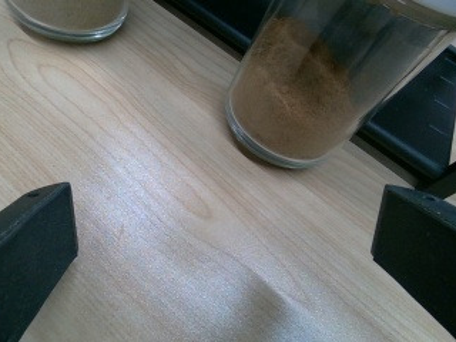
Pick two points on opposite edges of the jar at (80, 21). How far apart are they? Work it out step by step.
Real span ≈ 4.9 cm
Edges: (19, 21), (123, 21)
Span in the image = 123 − 19 = 104 px
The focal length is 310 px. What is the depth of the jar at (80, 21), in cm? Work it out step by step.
Distance from the camera = focal length × real span ÷ span in the image = 310 × 4.9 ÷ 104 = 14.6 cm
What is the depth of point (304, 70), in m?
0.111
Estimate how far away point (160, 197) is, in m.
0.121
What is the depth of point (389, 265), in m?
0.082
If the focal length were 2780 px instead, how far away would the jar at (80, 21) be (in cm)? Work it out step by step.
Distance from the camera = focal length × real span ÷ span in the image = 2780 × 4.9 ÷ 104 = 131.0 cm
